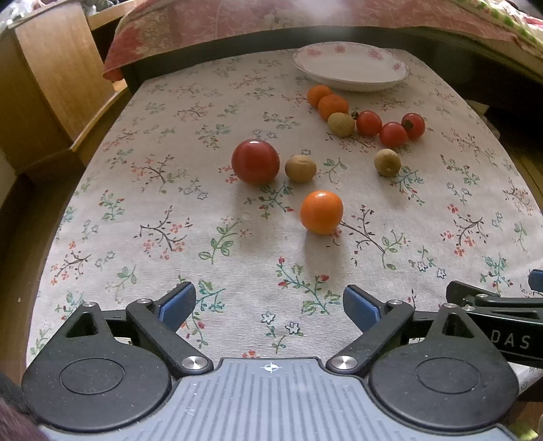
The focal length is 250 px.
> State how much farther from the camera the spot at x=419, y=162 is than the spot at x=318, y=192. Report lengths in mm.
~43 millimeters.
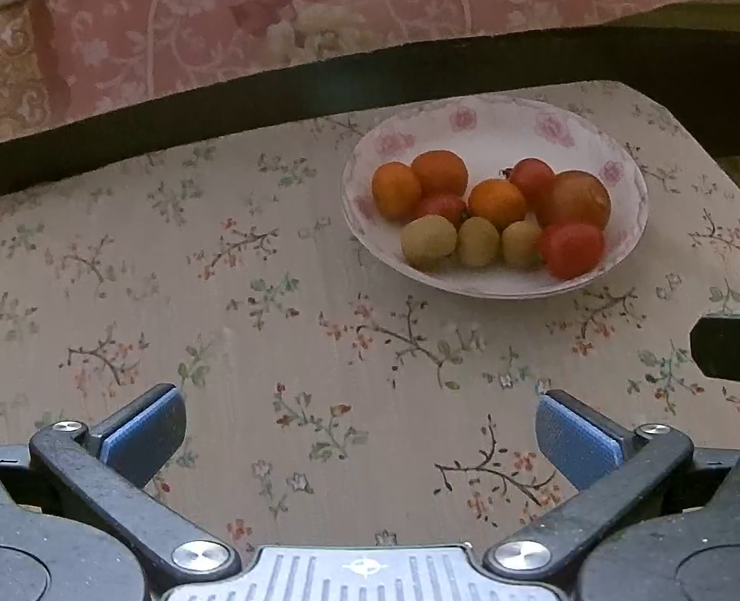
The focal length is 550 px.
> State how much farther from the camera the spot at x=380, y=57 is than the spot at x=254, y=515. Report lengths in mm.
~162 millimeters.
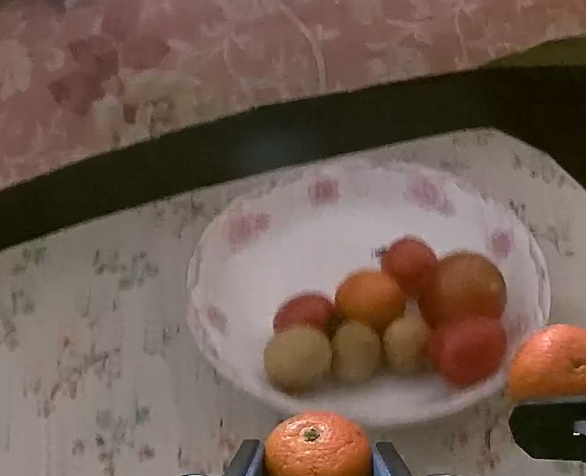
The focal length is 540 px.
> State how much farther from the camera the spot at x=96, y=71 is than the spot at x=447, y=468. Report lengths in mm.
~109 millimeters.
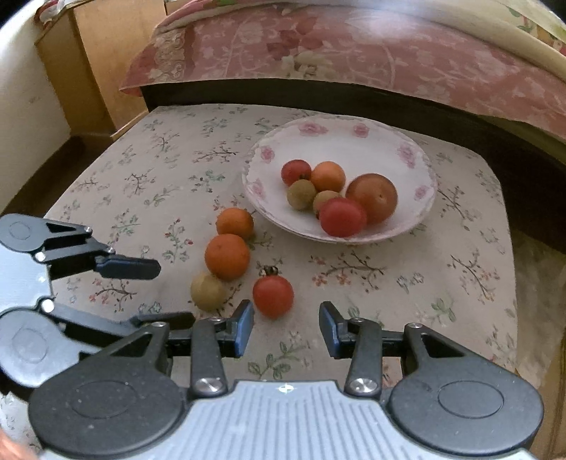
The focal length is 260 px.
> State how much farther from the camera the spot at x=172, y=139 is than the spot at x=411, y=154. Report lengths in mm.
~108 millimeters.
